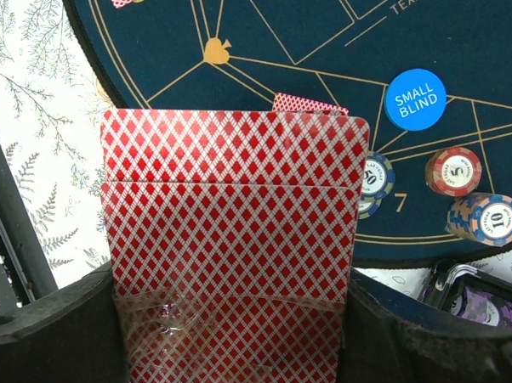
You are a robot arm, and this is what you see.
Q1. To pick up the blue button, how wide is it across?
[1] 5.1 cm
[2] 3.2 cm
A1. 1

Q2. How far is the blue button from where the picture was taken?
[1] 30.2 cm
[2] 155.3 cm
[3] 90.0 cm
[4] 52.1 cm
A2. 1

